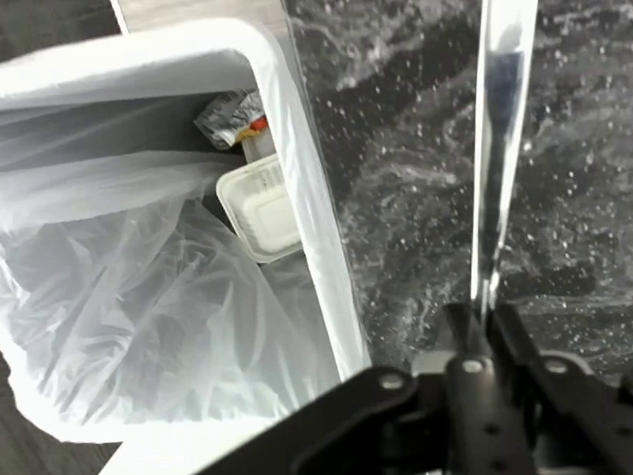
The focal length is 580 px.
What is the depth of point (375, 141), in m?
0.272
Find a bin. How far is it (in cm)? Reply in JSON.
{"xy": [150, 333], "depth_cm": 67.1}
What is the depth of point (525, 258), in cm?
28.7
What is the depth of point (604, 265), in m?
0.282
